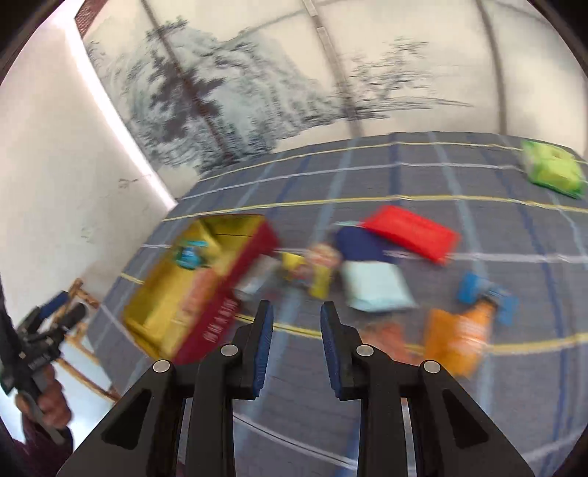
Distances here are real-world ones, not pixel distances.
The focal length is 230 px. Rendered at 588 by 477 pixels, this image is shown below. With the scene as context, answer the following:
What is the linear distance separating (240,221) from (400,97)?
569 mm

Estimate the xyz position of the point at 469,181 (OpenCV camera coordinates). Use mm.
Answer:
(284, -110, 274)

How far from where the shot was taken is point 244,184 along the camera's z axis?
21.43 inches

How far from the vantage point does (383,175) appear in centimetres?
36.2

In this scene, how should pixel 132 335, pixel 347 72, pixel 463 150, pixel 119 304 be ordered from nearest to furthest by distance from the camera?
pixel 132 335, pixel 463 150, pixel 119 304, pixel 347 72

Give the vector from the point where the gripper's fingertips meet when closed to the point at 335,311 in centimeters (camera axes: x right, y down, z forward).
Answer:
(1.8, -0.6, -2.5)

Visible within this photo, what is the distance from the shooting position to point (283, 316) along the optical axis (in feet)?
0.784

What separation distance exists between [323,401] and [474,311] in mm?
145

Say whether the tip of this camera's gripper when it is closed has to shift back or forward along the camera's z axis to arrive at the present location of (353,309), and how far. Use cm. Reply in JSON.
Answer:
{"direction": "forward", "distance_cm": 8.6}

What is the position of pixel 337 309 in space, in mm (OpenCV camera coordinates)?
(44, 62, 222)

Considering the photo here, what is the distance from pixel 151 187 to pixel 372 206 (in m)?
1.187

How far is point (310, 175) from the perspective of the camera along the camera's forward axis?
45.0 cm

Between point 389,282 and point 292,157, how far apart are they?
472 mm

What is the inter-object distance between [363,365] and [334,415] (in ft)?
0.412

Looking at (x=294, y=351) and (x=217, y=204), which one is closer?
(x=294, y=351)

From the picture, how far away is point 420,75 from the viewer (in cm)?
41.3

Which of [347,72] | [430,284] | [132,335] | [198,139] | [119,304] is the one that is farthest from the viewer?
[198,139]

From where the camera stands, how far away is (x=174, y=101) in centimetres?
64.7

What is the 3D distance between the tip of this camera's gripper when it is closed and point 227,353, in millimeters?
60

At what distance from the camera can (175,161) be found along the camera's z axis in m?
0.886

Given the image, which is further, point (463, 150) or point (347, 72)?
point (347, 72)

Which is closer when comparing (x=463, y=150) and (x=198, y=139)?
(x=463, y=150)

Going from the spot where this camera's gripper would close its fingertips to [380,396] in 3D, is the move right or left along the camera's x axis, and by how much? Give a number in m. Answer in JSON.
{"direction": "right", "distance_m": 0.024}

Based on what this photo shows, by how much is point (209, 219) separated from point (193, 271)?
0.319ft

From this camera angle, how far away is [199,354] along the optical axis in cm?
20.9

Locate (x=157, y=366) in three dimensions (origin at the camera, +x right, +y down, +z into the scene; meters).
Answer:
(-0.050, 0.043, 0.063)

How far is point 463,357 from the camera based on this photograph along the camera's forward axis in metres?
0.118
